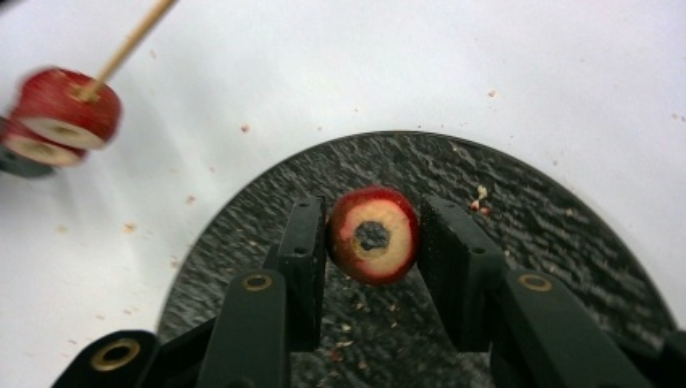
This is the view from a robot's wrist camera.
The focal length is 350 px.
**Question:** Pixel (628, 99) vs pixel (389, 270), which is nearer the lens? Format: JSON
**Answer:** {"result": "pixel (389, 270)"}

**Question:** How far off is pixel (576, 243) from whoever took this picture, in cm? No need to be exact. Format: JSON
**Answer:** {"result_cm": 14}

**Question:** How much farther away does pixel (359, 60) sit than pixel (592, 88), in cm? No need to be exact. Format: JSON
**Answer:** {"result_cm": 4}

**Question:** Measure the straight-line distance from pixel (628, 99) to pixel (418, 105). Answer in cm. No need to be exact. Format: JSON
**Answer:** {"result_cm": 10}

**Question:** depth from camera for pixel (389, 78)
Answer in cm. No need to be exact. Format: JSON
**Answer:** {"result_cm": 21}

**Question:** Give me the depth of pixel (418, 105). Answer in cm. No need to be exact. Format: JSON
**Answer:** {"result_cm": 20}

